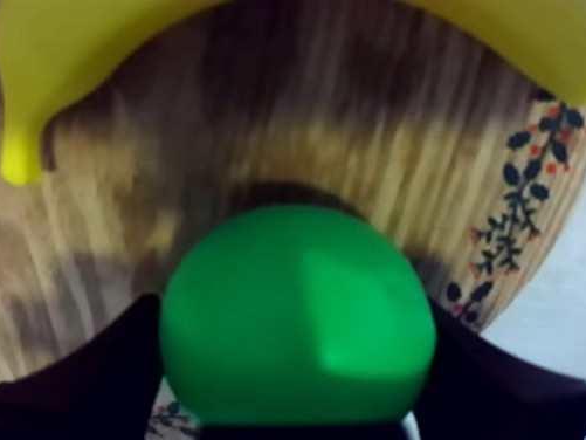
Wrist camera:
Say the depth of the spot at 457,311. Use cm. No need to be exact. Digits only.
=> 15
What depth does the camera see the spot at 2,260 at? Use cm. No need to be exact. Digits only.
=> 14
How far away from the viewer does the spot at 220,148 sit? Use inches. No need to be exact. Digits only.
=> 5
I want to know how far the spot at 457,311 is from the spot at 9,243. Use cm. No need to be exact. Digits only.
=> 16
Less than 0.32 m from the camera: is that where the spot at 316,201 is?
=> Yep.
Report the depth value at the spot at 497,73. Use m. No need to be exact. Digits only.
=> 0.12
